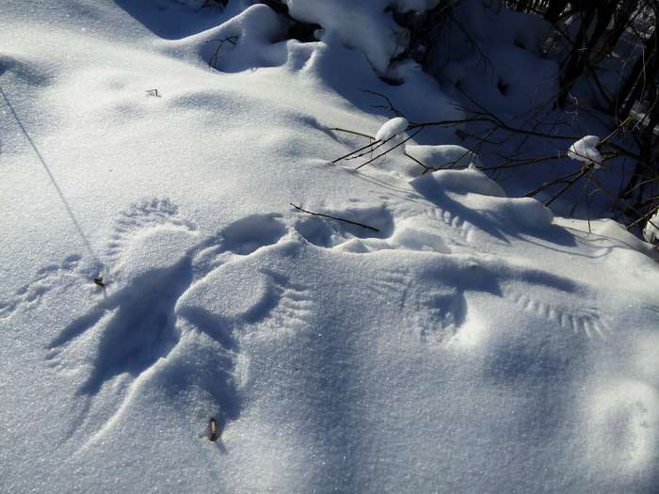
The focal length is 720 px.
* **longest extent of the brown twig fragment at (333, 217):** 0.16 metres
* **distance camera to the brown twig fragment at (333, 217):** 1.23 metres
